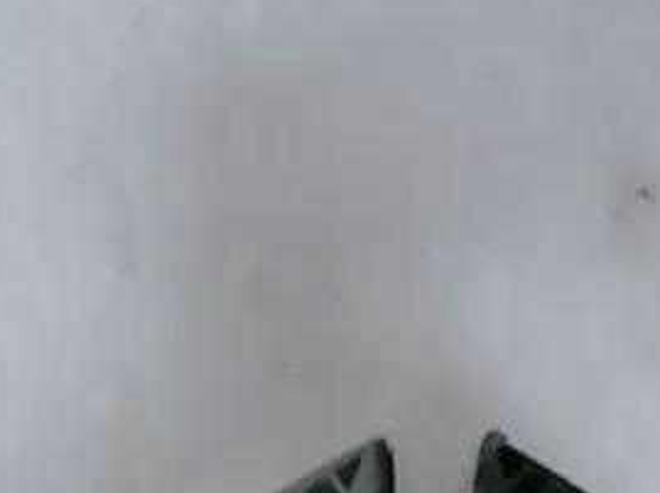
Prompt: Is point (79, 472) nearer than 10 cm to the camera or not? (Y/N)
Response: N.

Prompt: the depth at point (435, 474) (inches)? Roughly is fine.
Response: Somewhere near 6 in.

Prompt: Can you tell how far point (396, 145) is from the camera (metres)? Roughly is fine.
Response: 0.15 m.

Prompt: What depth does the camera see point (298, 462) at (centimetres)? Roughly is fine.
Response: Roughly 15 cm.

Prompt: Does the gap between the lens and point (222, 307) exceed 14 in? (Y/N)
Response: N.

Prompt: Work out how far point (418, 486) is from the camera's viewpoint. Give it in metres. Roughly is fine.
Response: The camera is 0.14 m from point (418, 486).

